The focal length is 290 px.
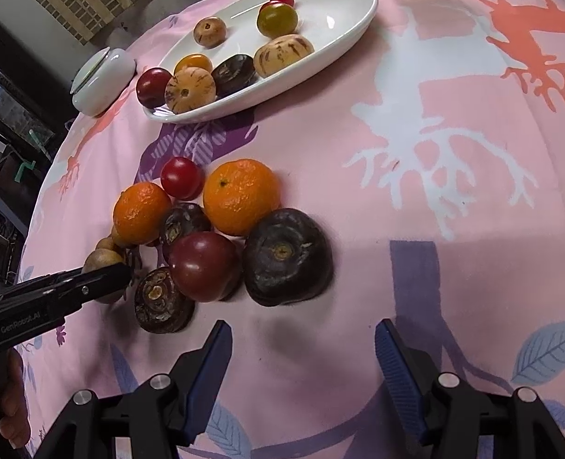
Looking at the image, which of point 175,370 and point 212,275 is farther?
point 212,275

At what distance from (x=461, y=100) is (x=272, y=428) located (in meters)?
0.222

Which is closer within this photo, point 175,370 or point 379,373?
point 175,370

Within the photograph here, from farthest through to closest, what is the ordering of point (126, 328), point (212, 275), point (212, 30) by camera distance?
point (212, 30)
point (126, 328)
point (212, 275)

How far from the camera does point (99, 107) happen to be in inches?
15.85

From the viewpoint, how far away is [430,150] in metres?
0.140

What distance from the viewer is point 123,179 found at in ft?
0.885

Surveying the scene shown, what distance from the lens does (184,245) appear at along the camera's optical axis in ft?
0.480

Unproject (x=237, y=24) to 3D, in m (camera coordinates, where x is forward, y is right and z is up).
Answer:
(0.296, -0.063, 0.267)

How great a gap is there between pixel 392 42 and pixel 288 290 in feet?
0.688

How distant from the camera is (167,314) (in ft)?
0.511

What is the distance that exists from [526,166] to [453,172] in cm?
4.6

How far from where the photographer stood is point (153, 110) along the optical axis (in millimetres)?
237

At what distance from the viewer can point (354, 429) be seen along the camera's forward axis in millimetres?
107

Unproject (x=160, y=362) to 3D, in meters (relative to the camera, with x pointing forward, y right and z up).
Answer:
(0.167, -0.086, -0.089)

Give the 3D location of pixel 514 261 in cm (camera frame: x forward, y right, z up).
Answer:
(10.1, 10.9, -1.3)

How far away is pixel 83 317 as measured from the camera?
8.96 inches

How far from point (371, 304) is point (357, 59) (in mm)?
184

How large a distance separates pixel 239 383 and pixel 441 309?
11.3 cm

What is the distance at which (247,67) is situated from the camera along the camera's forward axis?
21.0cm

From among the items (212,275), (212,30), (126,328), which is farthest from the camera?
(212,30)

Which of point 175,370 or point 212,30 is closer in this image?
point 175,370
